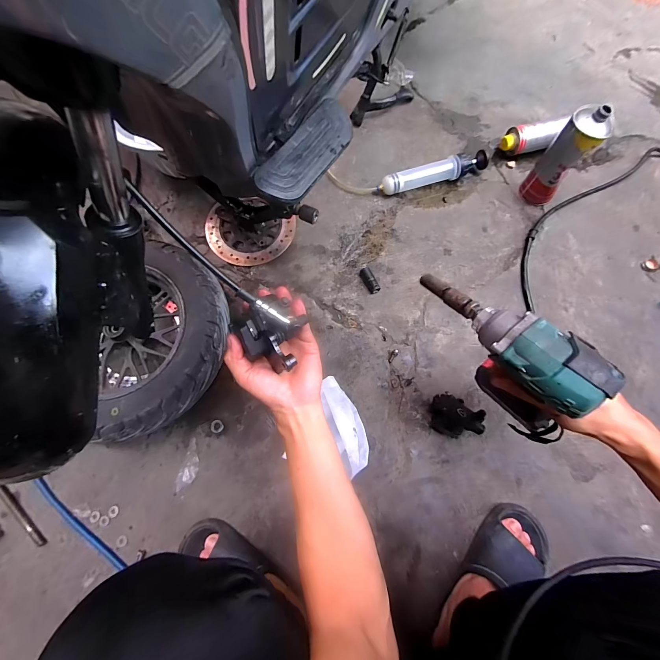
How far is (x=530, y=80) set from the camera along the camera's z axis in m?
0.83

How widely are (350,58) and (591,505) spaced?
34.69 inches

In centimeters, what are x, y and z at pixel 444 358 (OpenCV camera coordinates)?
(24.6, 6.0, 65.3)

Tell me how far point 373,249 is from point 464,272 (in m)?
0.22

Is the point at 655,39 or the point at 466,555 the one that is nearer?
the point at 466,555

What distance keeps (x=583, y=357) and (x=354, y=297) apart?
0.47 metres

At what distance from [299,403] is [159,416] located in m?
0.31

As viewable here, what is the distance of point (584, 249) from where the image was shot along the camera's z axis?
72.3 cm

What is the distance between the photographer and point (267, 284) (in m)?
0.70

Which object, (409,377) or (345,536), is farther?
(409,377)

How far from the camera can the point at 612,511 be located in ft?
1.79

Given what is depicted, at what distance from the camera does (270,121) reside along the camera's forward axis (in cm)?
39.0

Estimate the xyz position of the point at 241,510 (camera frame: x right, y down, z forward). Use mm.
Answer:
(-164, 333, 563)

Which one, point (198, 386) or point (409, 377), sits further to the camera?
point (409, 377)

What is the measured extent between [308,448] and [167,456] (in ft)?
1.26

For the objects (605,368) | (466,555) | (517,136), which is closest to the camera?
(605,368)

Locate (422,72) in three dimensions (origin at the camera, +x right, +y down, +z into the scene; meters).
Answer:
(0.265, -0.739, 0.876)

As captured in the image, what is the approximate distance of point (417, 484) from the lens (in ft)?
1.88

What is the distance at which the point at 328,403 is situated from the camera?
582 millimetres

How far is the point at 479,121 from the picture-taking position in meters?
0.84

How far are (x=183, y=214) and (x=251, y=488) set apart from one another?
64.3 centimetres

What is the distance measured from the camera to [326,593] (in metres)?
0.30

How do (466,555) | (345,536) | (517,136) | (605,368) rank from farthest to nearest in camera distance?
1. (517,136)
2. (466,555)
3. (345,536)
4. (605,368)
